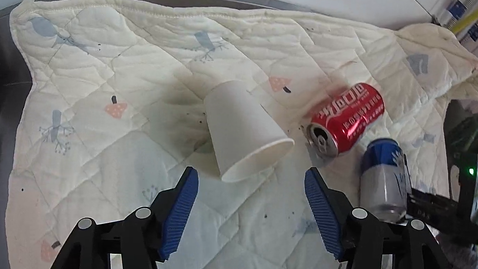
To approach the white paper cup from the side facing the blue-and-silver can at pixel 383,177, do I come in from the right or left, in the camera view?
Right.
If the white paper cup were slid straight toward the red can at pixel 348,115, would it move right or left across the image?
Right.
